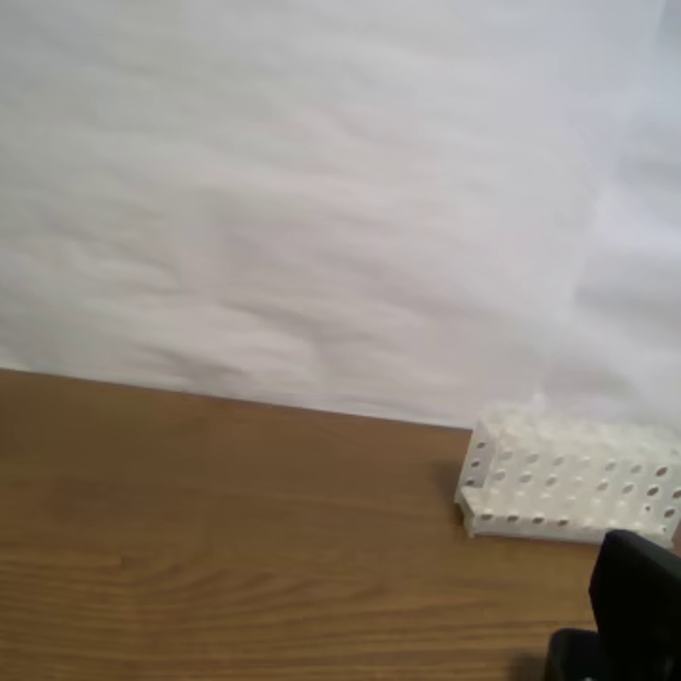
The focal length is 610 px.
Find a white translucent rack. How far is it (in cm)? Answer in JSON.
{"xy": [564, 479], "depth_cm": 49.6}
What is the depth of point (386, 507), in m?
0.53
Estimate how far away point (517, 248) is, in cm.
60.5
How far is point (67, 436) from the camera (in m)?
0.56
